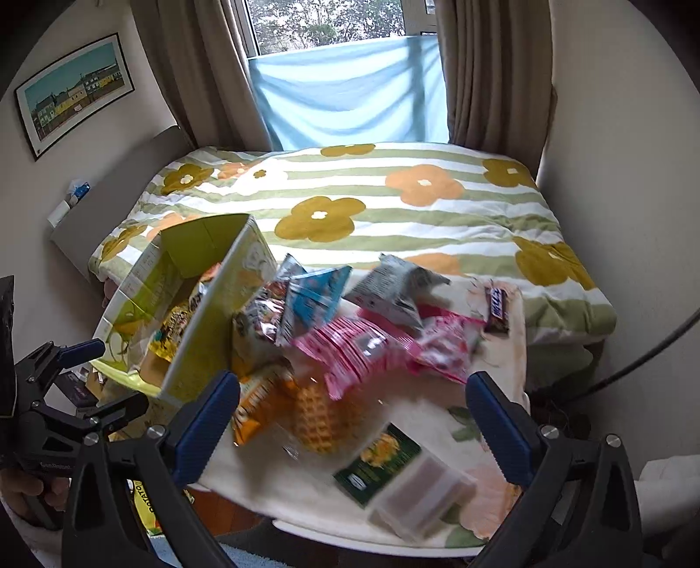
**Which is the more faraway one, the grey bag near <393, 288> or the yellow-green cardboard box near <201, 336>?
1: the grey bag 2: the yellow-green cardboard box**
1

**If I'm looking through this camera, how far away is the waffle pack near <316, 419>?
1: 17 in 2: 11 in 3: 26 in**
2

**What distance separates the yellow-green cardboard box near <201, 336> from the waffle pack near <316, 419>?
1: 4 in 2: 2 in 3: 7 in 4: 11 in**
3

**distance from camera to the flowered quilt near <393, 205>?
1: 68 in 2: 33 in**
2

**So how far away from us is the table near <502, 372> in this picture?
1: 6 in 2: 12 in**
2

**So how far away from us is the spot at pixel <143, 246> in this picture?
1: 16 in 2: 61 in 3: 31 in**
3

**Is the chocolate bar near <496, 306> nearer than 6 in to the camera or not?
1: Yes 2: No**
2

